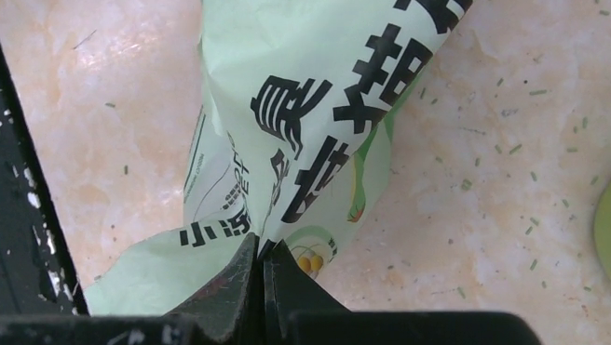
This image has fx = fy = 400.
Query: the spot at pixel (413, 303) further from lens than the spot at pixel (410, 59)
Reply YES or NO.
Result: YES
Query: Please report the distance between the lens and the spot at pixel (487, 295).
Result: 269mm
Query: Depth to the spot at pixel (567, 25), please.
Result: 266mm
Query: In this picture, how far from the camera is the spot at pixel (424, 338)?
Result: 34mm
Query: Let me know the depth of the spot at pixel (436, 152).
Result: 268mm
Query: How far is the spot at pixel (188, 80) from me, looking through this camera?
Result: 268mm
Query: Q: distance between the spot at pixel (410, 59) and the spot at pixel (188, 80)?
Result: 198mm
